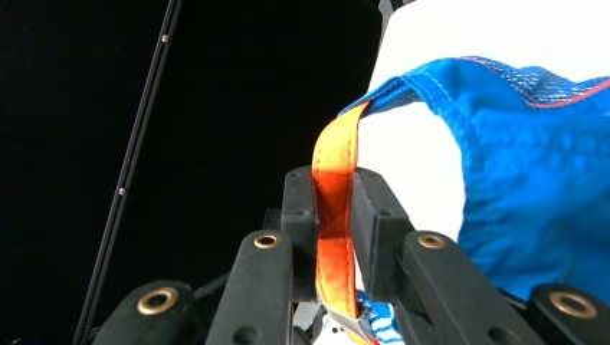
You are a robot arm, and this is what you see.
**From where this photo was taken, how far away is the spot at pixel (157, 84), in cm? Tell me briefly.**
Estimated at 102.3 centimeters.

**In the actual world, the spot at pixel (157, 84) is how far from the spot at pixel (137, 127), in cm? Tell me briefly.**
Around 15.6 centimeters, point to point.

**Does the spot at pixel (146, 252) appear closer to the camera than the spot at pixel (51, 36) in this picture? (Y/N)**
N.

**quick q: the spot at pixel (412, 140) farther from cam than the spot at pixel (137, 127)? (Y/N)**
N.

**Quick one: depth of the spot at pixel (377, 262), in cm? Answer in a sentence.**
The depth is 8.0 centimeters.

